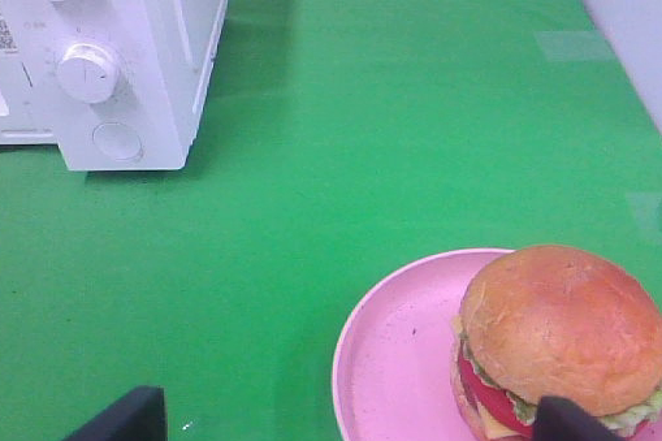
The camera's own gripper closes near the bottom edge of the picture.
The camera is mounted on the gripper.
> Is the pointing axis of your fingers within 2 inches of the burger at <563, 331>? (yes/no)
No.
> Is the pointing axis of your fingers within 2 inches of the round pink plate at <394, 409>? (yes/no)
No.
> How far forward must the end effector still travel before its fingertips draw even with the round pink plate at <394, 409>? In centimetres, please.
23.5 centimetres.
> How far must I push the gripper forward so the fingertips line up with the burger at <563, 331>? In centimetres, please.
16.5 centimetres.
